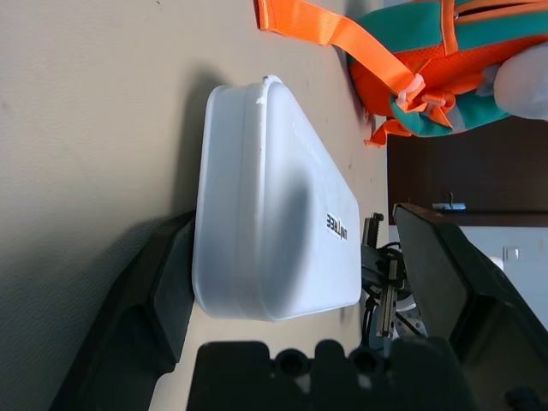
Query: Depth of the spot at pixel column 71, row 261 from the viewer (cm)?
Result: ~9 centimeters
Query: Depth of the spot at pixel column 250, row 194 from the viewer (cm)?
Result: ~11 centimeters
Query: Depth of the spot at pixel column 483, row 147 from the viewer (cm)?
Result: ~220 centimeters
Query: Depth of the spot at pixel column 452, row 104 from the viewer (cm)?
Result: ~43 centimeters
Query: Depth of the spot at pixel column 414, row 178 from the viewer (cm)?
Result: ~236 centimeters
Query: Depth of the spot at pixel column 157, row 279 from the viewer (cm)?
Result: ~8 centimeters
